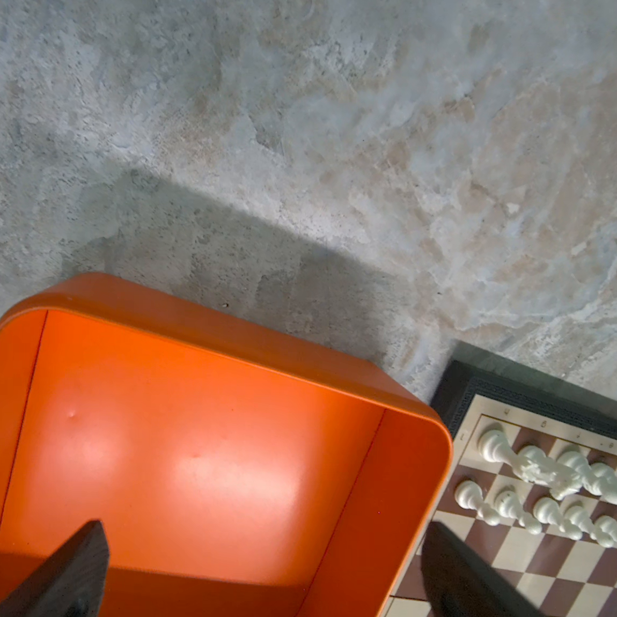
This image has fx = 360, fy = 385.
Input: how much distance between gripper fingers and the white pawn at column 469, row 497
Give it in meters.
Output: 0.176 meters away.
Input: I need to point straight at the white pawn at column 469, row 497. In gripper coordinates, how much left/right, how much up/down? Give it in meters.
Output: It's 0.123 meters right and 0.090 meters down in the gripper's frame.
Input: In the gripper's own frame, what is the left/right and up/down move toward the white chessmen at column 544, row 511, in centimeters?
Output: You'd move 18.2 centimeters right and 11.2 centimeters down.
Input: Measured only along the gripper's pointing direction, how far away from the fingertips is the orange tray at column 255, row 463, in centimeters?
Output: Still 9.0 centimeters.
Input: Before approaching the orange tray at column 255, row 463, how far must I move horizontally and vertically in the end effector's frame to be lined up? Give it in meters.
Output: Shift 0.003 meters left and 0.066 meters down.
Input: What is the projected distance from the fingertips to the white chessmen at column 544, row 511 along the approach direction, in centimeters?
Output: 9.6 centimeters from the fingertips.
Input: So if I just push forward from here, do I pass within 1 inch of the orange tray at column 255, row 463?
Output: no
